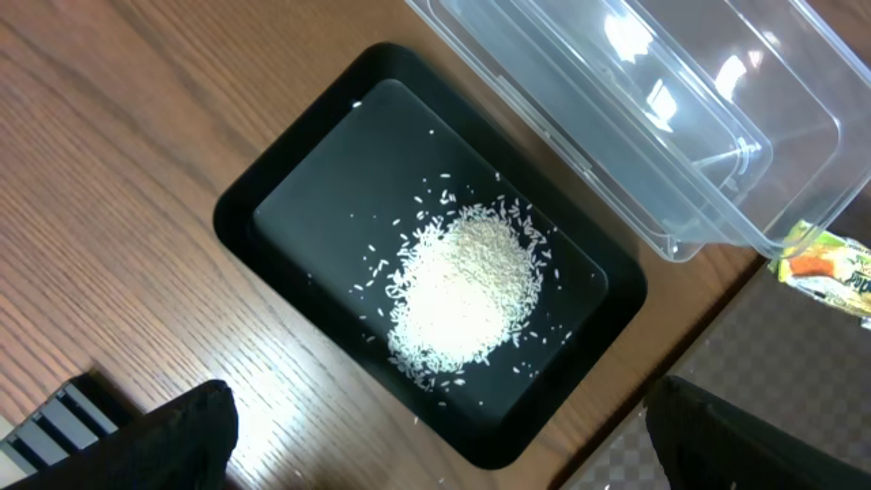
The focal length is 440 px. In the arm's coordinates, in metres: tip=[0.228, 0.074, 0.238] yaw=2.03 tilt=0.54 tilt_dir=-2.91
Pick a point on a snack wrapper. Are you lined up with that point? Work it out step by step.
Snack wrapper: pixel (826, 271)
Where the gripper would land: (394, 310)
Offset right in the image ≈ 0.351 m
Offset up in the image ≈ 0.033 m
Image right, in the arm's axes = (cos(yaw), sin(yaw)) = (cos(2.03), sin(2.03)) = (-0.443, 0.896)
Image up, in the arm's axes = (-sin(yaw), cos(yaw)) = (-0.896, -0.443)
Move = offset right × image right + offset up × image up = 0.351 × (-0.443, 0.896) + 0.033 × (-0.896, -0.443) = (-0.185, 0.300) m
New position = tip + move = (0.228, 0.074) + (-0.185, 0.300) = (0.043, 0.374) m
Length of the move = √((-0.185)² + 0.300²) = 0.352 m
Lined up (within 0.02 m)? 0.352 ≥ 0.02, so no
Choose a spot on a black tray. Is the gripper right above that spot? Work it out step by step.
Black tray: pixel (391, 131)
Where the gripper would land: (394, 310)
Offset right in the image ≈ -0.006 m
Offset up in the image ≈ 0.140 m
Image right, in the arm's axes = (cos(yaw), sin(yaw)) = (cos(2.03), sin(2.03)) = (-0.443, 0.896)
Image up, in the arm's axes = (-sin(yaw), cos(yaw)) = (-0.896, -0.443)
Move = offset right × image right + offset up × image up = -0.006 × (-0.443, 0.896) + 0.140 × (-0.896, -0.443) = (-0.123, -0.067) m
New position = tip + move = (0.228, 0.074) + (-0.123, -0.067) = (0.105, 0.007) m
Length of the move = √((-0.123)² + (-0.067)²) = 0.140 m
Lined up (within 0.02 m)? 0.140 ≥ 0.02, so no
